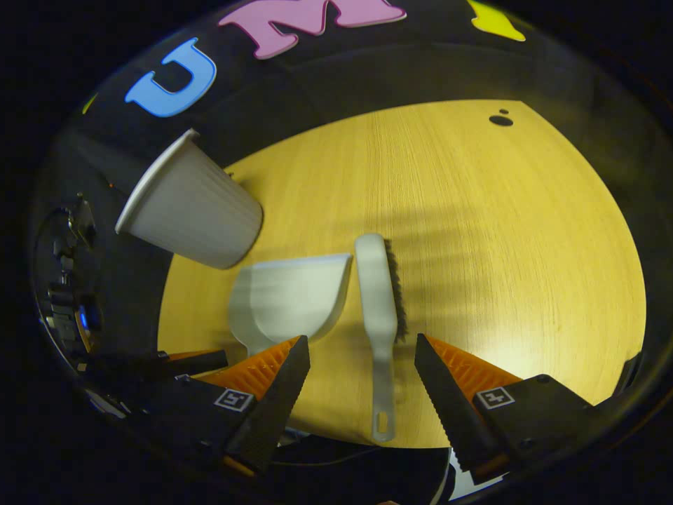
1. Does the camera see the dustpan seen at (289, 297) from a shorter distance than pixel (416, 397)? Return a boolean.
False
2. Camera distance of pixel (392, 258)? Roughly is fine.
Maybe 28 cm.
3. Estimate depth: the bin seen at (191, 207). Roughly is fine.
Roughly 27 cm from the viewpoint.
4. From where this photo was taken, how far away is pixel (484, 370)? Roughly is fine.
8 cm.
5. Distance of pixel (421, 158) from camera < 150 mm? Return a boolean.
False
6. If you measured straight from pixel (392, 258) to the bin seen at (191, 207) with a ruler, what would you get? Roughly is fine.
Roughly 29 cm.
